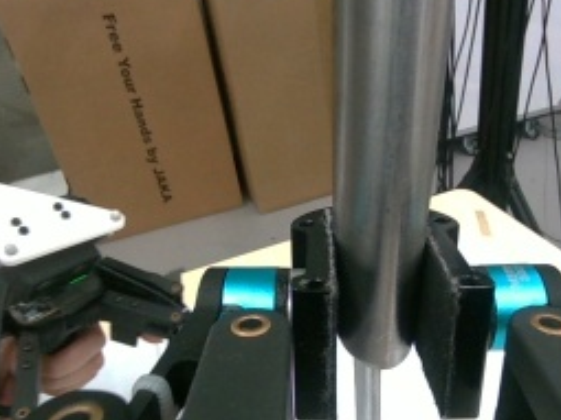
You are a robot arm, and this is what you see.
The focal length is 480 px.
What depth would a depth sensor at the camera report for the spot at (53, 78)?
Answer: 1.65 m
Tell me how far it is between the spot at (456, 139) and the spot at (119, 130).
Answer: 1.45 m
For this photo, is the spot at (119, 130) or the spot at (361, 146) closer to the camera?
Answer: the spot at (361, 146)
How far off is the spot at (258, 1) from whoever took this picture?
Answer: 1.66 m
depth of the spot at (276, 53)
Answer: 1.75 m
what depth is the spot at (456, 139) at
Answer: 2.19 m
